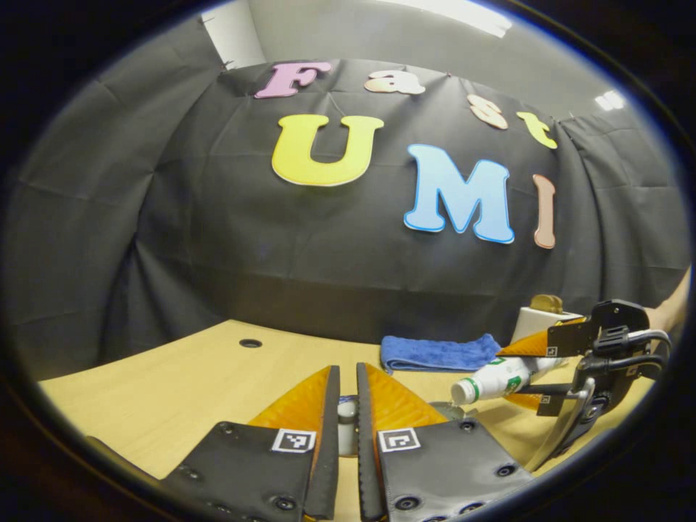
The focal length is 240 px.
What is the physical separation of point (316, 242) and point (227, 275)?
0.961 feet

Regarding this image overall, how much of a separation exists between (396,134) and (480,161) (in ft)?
1.02

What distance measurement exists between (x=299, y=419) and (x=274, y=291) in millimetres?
606

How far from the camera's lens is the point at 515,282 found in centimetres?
61.5

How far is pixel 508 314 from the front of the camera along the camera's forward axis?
61.3 centimetres

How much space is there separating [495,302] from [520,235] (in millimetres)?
273

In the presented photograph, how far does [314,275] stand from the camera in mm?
625

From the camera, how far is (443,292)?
62.0 centimetres

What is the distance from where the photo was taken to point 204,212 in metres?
0.61

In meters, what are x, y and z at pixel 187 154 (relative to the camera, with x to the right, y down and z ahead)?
(-0.565, -0.438, 0.590)

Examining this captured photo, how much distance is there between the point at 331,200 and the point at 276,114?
46.3 centimetres

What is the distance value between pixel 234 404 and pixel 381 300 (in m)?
0.47

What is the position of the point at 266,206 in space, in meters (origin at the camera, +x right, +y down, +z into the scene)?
(-0.236, -0.182, 0.626)

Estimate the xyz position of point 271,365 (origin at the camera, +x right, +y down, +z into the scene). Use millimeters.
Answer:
(-160, 246, 420)

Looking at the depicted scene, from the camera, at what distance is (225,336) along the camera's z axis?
1.727 feet

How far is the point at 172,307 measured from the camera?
59.5 centimetres

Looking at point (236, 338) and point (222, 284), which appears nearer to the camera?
point (236, 338)

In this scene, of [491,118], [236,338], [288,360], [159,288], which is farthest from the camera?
[491,118]

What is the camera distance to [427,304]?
0.62m

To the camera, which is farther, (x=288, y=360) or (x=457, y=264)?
(x=457, y=264)

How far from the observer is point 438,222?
627mm

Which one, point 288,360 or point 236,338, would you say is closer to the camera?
point 288,360

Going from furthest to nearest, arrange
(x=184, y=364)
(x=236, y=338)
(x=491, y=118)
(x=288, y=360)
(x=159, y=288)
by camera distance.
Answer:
(x=491, y=118) → (x=159, y=288) → (x=236, y=338) → (x=288, y=360) → (x=184, y=364)
